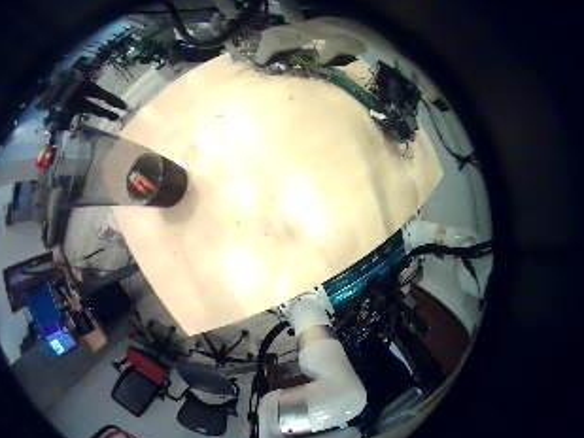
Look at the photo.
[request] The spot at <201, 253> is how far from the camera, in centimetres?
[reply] Its depth is about 28.1cm.
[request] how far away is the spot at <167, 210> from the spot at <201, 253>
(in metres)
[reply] About 0.147m.
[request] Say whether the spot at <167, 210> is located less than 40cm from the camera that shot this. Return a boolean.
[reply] true
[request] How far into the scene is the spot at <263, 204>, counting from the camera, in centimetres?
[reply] About 30.8cm from the camera.
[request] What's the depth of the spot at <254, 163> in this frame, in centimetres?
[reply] Its depth is about 30.3cm.
